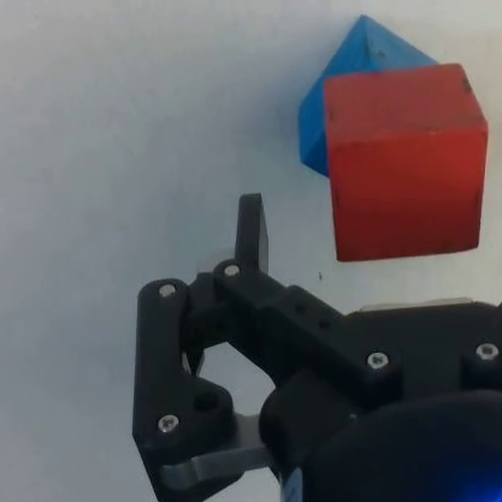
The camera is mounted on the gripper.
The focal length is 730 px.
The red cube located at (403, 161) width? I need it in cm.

4.8 cm

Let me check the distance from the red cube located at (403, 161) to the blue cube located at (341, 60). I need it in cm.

9.0 cm

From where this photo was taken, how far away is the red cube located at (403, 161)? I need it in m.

0.224 m

